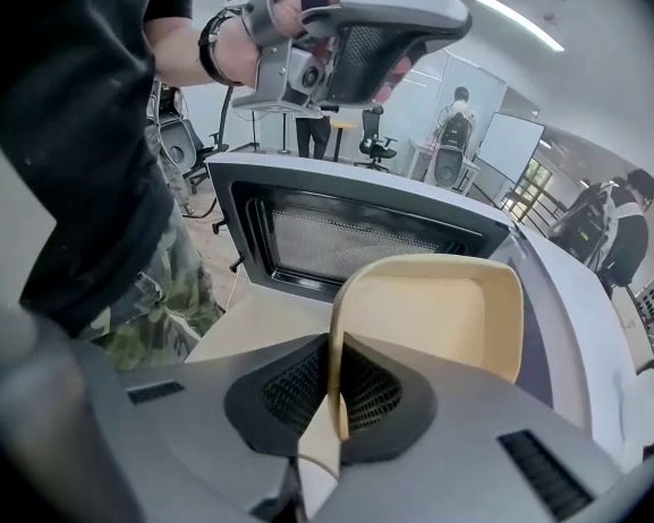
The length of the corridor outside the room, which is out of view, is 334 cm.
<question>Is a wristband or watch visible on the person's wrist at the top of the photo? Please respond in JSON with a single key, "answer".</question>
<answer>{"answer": "yes"}</answer>
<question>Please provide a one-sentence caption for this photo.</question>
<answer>A gripper holds a pale yellow container in front of an open appliance door while people stand in the background.</answer>
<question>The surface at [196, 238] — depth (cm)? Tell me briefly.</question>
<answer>That's 143 centimetres.</answer>
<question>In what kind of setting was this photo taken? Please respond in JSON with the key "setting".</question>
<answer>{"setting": "an indoor room with white walls, resembling an office or laboratory"}</answer>
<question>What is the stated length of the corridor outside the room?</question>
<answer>334 cm</answer>
